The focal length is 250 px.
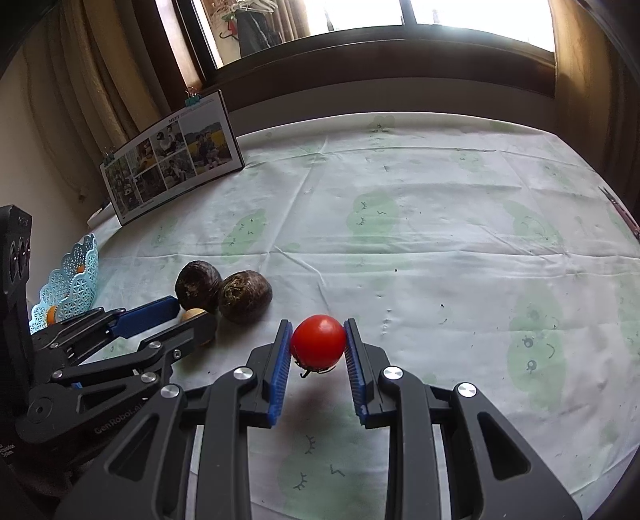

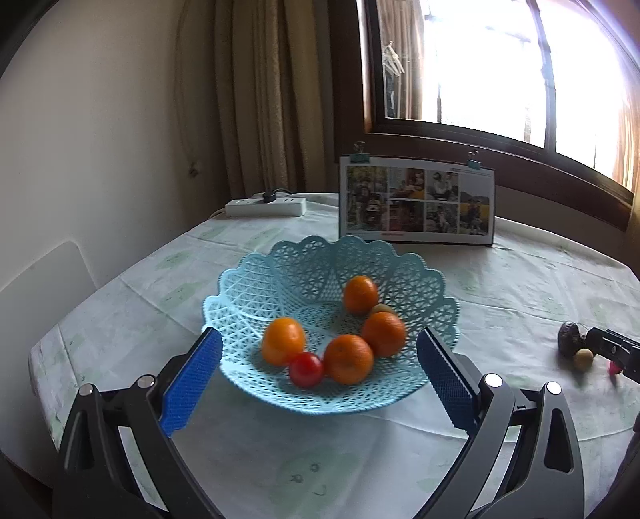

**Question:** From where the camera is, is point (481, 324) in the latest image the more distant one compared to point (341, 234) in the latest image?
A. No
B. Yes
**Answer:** A

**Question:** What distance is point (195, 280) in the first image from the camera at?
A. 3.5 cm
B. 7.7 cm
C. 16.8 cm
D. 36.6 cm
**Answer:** C

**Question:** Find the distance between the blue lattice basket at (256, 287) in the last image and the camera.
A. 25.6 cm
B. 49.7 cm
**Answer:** A

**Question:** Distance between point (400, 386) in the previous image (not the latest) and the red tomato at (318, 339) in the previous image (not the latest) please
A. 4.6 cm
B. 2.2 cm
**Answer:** A

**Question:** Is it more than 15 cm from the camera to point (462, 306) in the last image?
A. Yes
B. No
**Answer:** A

